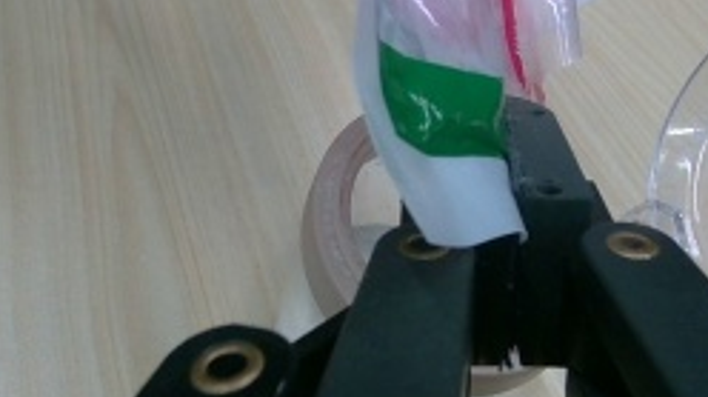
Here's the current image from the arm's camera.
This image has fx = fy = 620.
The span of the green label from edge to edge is 1.1 centimeters.
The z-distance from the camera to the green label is 8.1 centimeters.
